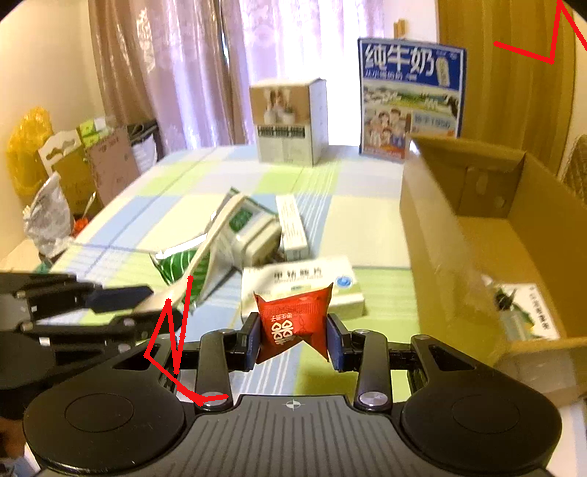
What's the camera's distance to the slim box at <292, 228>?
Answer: Roughly 0.329m.
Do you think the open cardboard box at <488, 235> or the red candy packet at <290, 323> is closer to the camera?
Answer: The red candy packet.
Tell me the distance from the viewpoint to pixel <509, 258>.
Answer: Roughly 0.300m.
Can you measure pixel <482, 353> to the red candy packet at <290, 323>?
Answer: Roughly 0.100m.
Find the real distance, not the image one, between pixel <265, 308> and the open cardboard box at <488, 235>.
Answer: Roughly 0.376m.
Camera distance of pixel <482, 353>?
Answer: Roughly 0.107m.
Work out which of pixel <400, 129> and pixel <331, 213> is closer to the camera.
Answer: Pixel <331, 213>.
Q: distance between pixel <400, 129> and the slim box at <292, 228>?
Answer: Roughly 0.371m.
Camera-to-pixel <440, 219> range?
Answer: Roughly 0.193m.
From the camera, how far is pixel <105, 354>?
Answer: Roughly 0.103m.
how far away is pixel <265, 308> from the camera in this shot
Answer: Roughly 0.136m.
